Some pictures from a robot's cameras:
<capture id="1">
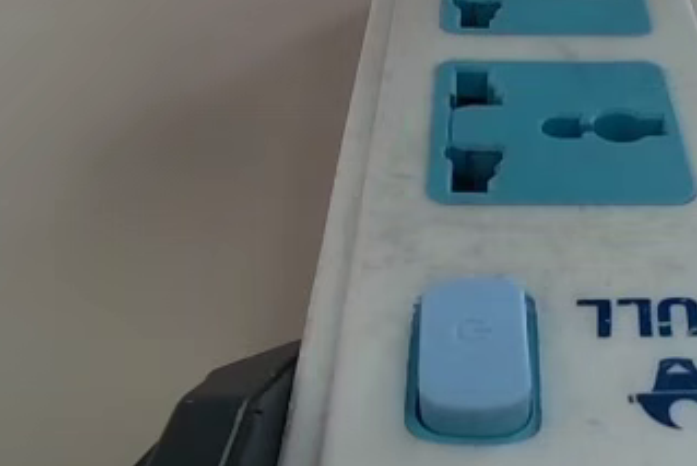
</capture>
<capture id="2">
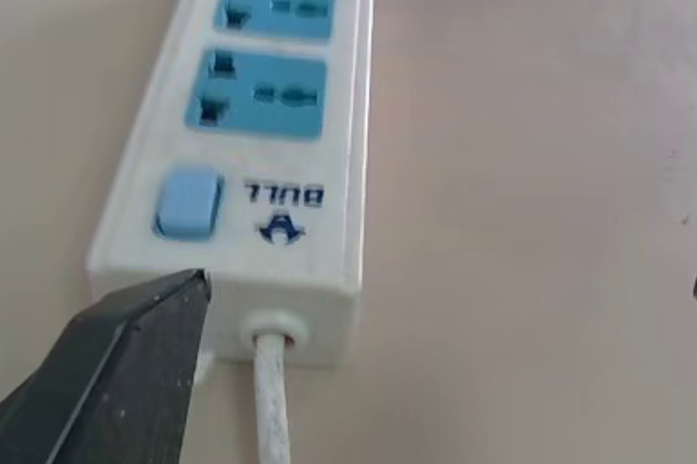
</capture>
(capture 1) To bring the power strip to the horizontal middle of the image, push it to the left.
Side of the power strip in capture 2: left.
